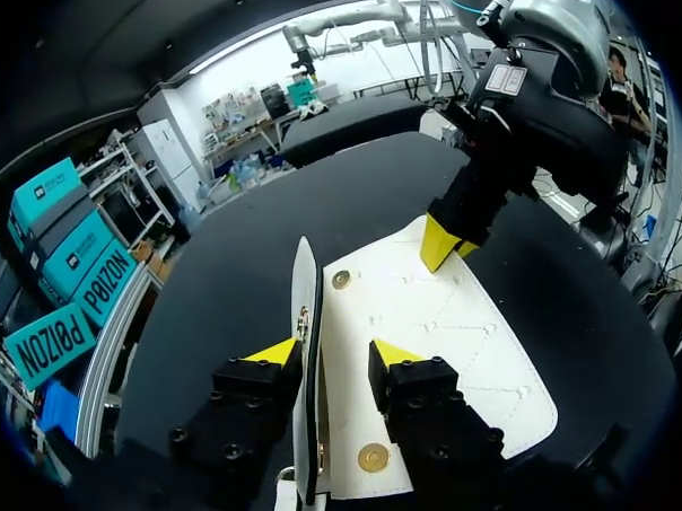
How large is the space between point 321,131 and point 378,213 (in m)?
0.86

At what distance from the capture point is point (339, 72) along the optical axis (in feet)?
11.73

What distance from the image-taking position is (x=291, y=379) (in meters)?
0.09

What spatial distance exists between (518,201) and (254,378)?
1.164 feet

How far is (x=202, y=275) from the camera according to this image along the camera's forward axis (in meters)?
0.40

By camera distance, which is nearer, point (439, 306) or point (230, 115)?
point (439, 306)

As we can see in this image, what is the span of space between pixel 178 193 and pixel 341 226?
418.9 centimetres

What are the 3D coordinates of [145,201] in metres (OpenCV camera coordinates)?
(-3.048, -0.859, 2.734)

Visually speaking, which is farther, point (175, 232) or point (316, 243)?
point (175, 232)

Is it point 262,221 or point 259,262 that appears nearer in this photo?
point 259,262

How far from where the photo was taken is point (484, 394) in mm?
98

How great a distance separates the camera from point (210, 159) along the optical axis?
409.6 cm

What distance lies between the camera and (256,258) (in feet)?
1.21

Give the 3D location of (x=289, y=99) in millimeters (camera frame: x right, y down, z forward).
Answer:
(-977, -3033, 3862)

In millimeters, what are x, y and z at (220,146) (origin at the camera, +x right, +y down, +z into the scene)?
(-2416, -2227, 4035)

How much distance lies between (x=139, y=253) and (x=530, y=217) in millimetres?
1233

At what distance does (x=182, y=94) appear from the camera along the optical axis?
333.8cm

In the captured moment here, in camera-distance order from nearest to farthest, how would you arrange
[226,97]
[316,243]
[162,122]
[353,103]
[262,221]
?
1. [316,243]
2. [262,221]
3. [353,103]
4. [162,122]
5. [226,97]

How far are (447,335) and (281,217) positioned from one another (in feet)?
1.25

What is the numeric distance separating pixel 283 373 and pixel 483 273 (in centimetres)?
20.7

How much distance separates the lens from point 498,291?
187 mm

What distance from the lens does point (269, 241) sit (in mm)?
394

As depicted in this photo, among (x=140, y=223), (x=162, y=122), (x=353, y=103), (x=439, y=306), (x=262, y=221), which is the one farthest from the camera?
(x=162, y=122)
